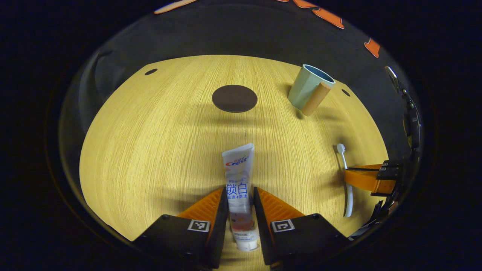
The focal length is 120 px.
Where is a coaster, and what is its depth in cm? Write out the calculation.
Location: (234, 98)
Edge pixels: (211, 98), (257, 98)
Span in pixels = 257 - 211 = 46 px
Actual span ≈ 9.1 cm
Distance = focal length * actual span / span in pixels = 120 * 9.1 / 46 = 23.7 cm
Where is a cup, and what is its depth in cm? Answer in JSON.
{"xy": [309, 90], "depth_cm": 18.5}
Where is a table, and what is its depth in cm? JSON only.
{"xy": [150, 143], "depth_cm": 16.0}
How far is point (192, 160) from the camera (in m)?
0.158
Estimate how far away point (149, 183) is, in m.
0.127
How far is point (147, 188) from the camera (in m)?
0.123
